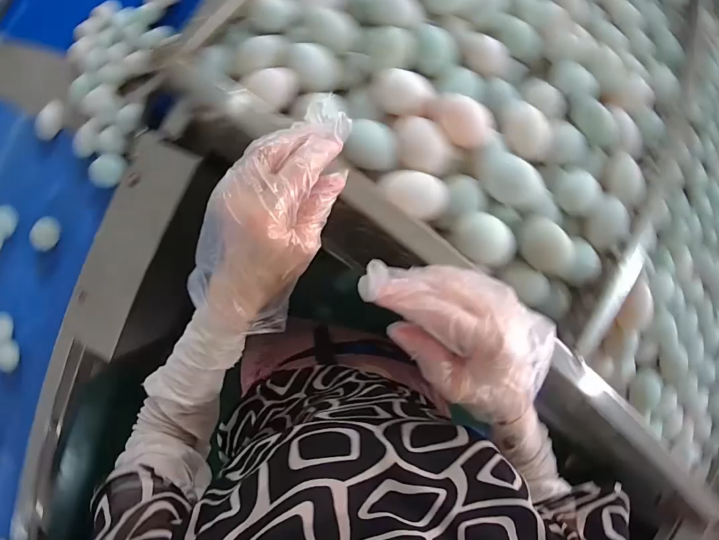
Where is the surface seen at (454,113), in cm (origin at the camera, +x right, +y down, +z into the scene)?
(9.3, -14.7, 36.6)

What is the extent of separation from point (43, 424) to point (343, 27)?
75.7 cm

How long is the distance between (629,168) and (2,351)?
0.97 meters

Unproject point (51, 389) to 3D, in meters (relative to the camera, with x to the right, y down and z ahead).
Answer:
(-0.498, 0.205, 0.519)

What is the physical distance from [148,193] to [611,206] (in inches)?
23.86

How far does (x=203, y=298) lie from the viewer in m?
0.31

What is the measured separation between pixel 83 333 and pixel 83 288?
7.1 cm

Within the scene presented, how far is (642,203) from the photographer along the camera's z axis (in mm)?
378

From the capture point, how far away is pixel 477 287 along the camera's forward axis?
26.3 centimetres

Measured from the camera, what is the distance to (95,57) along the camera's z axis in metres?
0.56

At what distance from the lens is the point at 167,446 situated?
1.015 ft

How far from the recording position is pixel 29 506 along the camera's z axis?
500 millimetres

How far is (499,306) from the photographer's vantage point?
10.08 inches

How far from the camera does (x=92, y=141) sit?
539mm

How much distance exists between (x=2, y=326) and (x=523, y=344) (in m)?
0.78

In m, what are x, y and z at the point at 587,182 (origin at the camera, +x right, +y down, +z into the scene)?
(0.241, -0.087, 0.379)

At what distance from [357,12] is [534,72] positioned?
20.6 centimetres

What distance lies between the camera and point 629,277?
1.182ft
